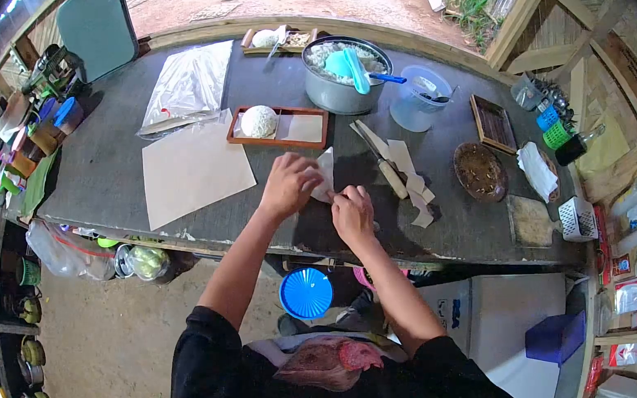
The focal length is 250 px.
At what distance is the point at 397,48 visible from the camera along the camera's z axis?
2.706ft

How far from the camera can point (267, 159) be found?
2.008ft

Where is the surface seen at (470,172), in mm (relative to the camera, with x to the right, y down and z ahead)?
(423, -84, 611)

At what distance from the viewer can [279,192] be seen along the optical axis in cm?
45.3

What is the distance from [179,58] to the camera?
74.7cm

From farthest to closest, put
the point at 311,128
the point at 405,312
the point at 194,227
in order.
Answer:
the point at 311,128
the point at 194,227
the point at 405,312

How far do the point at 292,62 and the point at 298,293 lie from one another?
1.02 meters

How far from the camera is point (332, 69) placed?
0.59 meters

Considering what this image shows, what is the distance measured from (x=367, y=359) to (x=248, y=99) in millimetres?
696

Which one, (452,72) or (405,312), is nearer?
(405,312)

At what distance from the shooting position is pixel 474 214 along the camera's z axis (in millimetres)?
576

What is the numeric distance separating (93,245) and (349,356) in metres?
1.84

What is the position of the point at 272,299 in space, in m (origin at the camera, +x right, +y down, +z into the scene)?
(-0.265, 0.574, 1.352)

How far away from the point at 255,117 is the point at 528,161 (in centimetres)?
89.2

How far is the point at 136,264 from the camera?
1085 mm

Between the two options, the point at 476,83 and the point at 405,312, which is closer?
the point at 405,312

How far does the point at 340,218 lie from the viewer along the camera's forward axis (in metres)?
0.49

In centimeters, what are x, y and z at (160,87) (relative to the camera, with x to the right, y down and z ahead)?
(-54.4, -40.1, 68.7)

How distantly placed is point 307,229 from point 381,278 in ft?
0.64

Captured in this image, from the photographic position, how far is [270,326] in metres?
1.27

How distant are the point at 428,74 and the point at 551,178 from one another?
0.63 metres

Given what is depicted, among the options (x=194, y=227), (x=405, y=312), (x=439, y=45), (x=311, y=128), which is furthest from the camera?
(x=439, y=45)
